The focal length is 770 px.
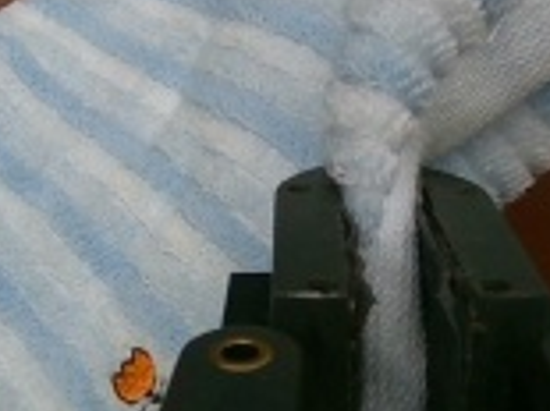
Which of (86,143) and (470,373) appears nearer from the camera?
(470,373)

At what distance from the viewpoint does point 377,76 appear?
3.93 inches

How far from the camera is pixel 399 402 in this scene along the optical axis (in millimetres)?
86

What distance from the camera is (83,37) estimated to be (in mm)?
176

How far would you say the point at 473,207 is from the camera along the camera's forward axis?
0.092 m

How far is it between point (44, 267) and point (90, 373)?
2.5 centimetres

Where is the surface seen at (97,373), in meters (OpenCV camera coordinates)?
(-0.028, 0.027, 0.126)

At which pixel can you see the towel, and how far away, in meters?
[90,221], 0.147 meters

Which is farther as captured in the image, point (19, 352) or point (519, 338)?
point (19, 352)

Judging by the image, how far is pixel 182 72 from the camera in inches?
6.47

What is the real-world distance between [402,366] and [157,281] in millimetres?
58

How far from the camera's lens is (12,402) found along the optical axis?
12.5 cm

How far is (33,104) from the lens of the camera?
16.8cm

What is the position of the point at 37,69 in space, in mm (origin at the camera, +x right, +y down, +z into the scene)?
(-53, -30, 173)

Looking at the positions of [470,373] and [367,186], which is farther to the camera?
[367,186]

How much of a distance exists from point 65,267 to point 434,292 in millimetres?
78

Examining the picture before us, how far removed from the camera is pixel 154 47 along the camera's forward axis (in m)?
0.170

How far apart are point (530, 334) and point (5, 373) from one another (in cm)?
8.9
